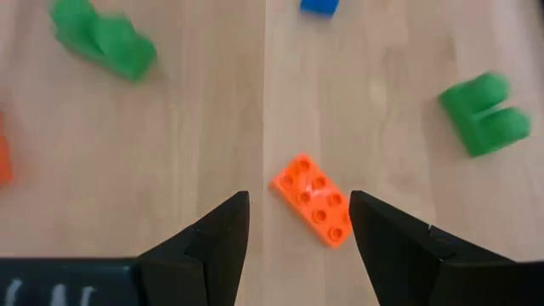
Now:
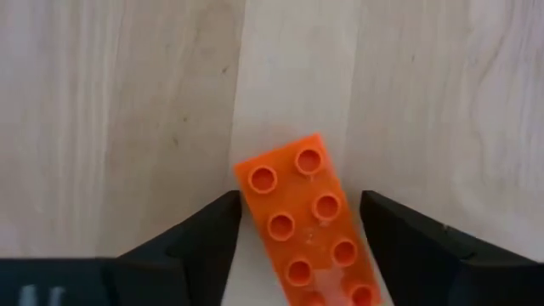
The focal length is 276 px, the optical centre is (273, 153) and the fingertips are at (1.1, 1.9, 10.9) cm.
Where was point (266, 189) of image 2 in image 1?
[291, 183]
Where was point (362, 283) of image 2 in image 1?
[338, 226]
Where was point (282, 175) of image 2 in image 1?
[295, 176]
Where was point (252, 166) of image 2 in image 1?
[281, 176]
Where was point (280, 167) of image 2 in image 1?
[293, 174]
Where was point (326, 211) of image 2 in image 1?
[318, 184]
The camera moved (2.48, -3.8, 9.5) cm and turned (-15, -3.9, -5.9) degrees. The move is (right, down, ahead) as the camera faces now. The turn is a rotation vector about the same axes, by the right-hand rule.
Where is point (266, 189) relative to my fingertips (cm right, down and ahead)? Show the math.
In image 1: (291, 183)
Lens distortion: small
Without the rotation = (291, 183) rotated by (15, 3.9, 5.9) degrees = (311, 113)
Disparity in y = 113 - 189 = -76 px
Pixels from centre = 113 - 153 = -40 px
Depth = (focal length * move down - pixels from centre * move ahead) / disparity = (276 * (-3.8) - (-40) * 9.5) / (-76) = (-1048.8 - (-380)) / (-76) = -668.8 / (-76) = 8.8 cm
Right of the camera = (x - centre x) * depth / focal length = (266 - 273) * 8.8 / 276 = -0.2 cm
Down from the camera = (y - centre y) * depth / focal length = (189 - 153) * 8.8 / 276 = 1.1 cm
From the fingertips = (right, down, depth) - fingertips = (-0.2, 1.1, 8.8) - (1.1, 1.9, 10.9) = (-1.3, -0.8, -2.1) cm
Between the fingers? maybe
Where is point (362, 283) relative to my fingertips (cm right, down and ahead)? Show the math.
In image 1: (338, 226)
Lens distortion: small
Without the rotation = (338, 226) rotated by (15, 3.9, 5.9) degrees = (351, 160)
Disparity in y = 160 - 283 = -123 px
Pixels from centre = 160 - 153 = 7 px
Depth = (focal length * move down - pixels from centre * move ahead) / disparity = (276 * (-3.8) - 7 * 9.5) / (-123) = (-1048.8 - 66.5) / (-123) = -1115.3 / (-123) = 9.1 cm
Right of the camera = (x - centre x) * depth / focal length = (362 - 273) * 9.1 / 276 = 2.9 cm
Down from the camera = (y - centre y) * depth / focal length = (283 - 153) * 9.1 / 276 = 4.3 cm
From the fingertips = (right, down, depth) - fingertips = (2.9, 4.3, 9.1) - (1.1, 1.9, 10.9) = (1.8, 2.4, -1.8) cm
Between the fingers? maybe
